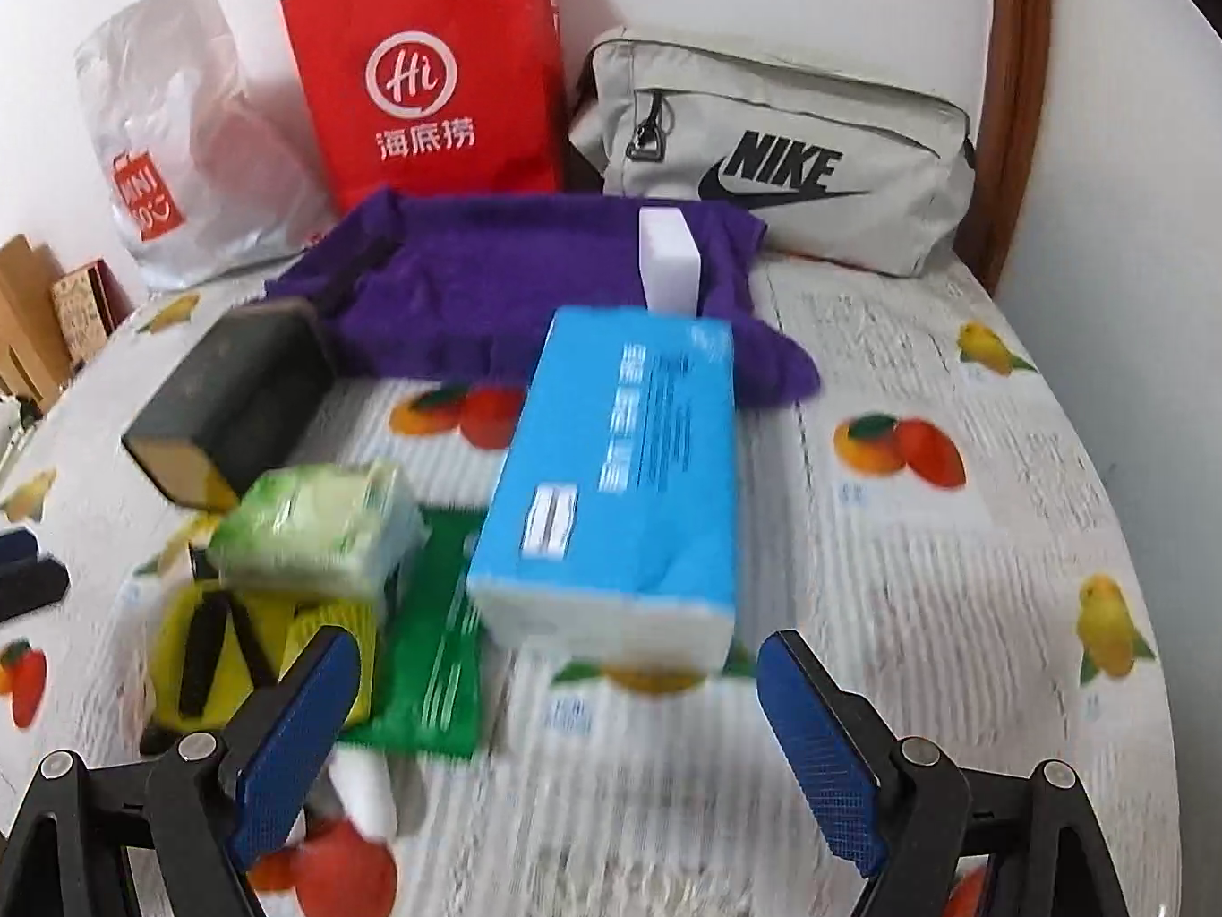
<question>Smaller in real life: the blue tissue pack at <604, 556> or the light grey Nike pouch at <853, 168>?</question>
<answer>The blue tissue pack</answer>
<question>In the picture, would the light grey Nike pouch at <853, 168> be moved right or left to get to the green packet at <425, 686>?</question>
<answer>Left</answer>
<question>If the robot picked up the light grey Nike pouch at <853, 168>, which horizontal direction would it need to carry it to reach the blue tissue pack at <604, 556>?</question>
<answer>Left</answer>
